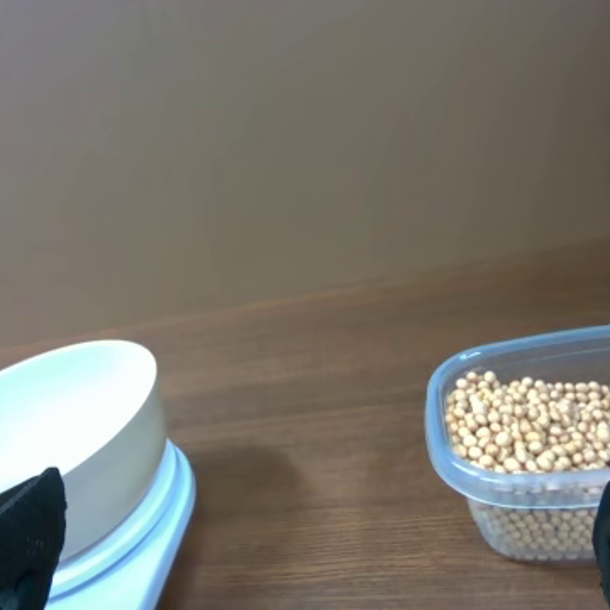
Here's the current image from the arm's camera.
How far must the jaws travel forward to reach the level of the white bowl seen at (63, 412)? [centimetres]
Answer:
25.5 cm
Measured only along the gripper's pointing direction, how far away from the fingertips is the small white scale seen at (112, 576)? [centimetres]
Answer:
14.0 cm
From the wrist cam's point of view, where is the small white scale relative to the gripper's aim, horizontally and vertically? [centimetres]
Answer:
left by 12.2 cm; down by 19.2 cm
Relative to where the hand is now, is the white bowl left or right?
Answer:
left
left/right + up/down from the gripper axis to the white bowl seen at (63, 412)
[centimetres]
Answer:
left by 19.6 cm; down by 16.5 cm
